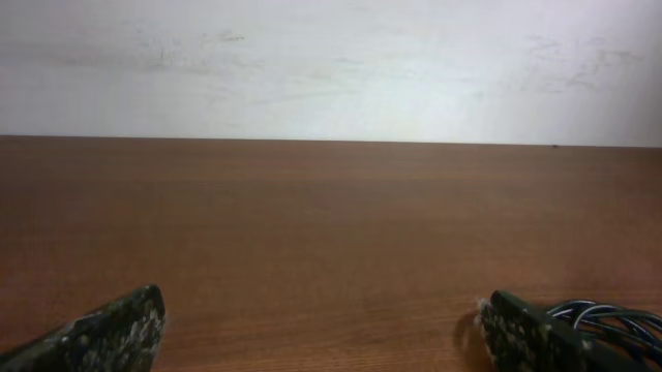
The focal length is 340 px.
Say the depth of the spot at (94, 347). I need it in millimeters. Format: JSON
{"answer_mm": 67}
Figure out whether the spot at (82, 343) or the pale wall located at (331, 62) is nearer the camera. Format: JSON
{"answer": "spot at (82, 343)"}
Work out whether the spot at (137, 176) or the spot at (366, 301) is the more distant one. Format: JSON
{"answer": "spot at (137, 176)"}
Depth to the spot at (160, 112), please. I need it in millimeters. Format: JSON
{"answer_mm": 556}
